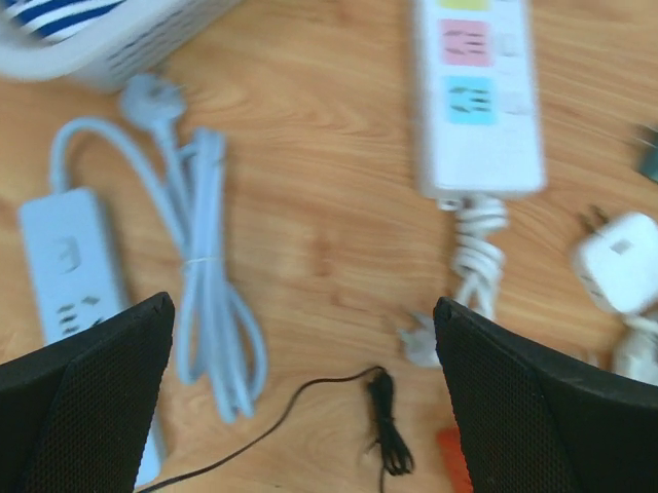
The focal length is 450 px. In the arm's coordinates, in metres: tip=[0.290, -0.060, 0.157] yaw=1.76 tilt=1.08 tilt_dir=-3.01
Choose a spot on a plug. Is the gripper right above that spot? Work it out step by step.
Plug: pixel (629, 267)
Where the gripper would land: (277, 324)
Error right in the image ≈ 0.241 m
Error up in the image ≈ 0.043 m
Image right, in the arm's axes = (cos(yaw), sin(yaw)) = (cos(1.76), sin(1.76)) = (-0.188, 0.982)
Image up, in the arm's axes = (-sin(yaw), cos(yaw)) = (-0.982, -0.188)
Move = error right × image right + error up × image up = 0.241 × (-0.188, 0.982) + 0.043 × (-0.982, -0.188) = (-0.088, 0.229) m
Target = tip + move = (0.290, -0.060) + (-0.088, 0.229) = (0.202, 0.169) m
Distance to move = √((-0.088)² + 0.229²) = 0.245 m
Lined up (within 0.02 m)? 0.245 ≥ 0.02, so no
